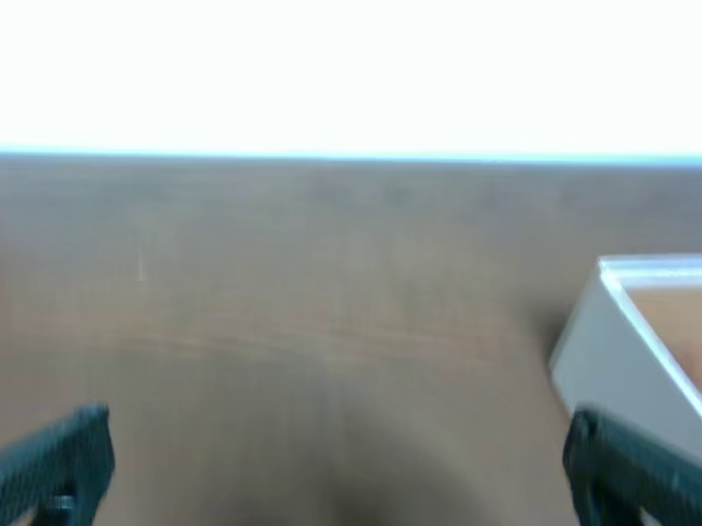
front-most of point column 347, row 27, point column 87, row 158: point column 347, row 27
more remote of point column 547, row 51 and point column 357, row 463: point column 547, row 51
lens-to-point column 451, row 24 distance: 20.7 in
